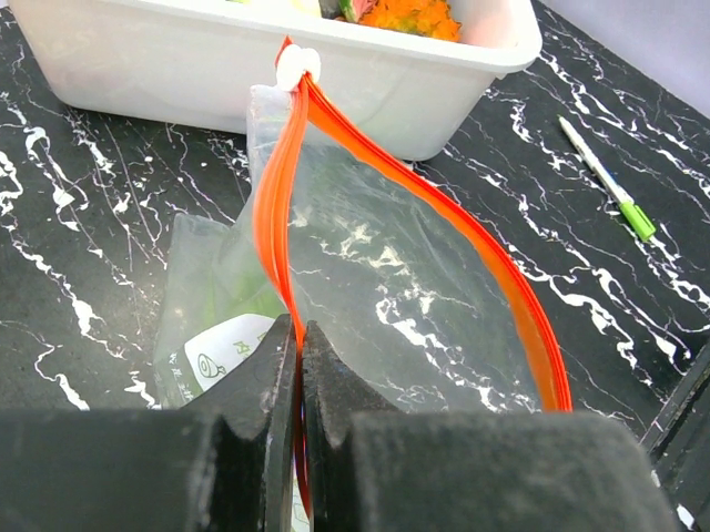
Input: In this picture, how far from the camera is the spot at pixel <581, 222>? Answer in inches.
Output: 19.8 inches.
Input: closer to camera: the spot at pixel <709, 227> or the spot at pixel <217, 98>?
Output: The spot at pixel <217, 98>.
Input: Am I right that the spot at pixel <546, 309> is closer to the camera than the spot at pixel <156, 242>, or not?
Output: No.
